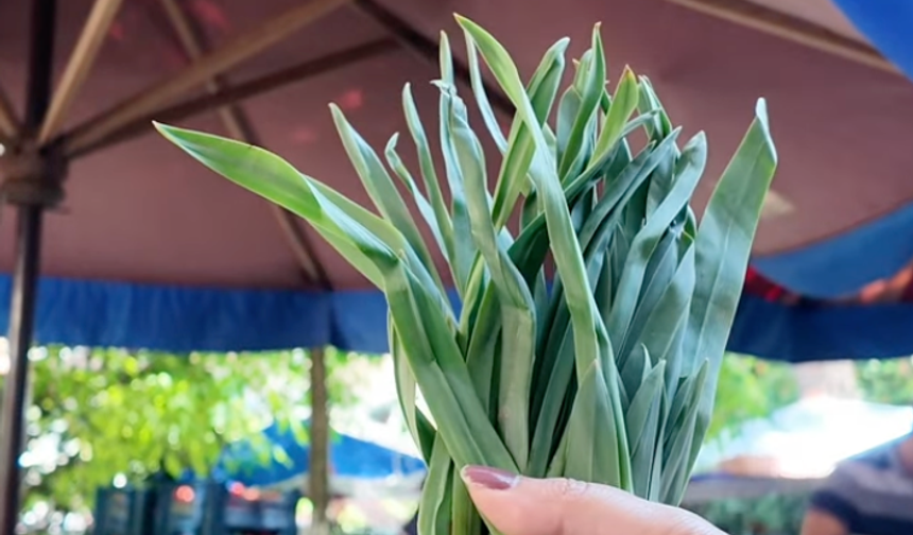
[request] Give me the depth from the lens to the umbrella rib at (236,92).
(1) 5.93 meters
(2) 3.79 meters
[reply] 2
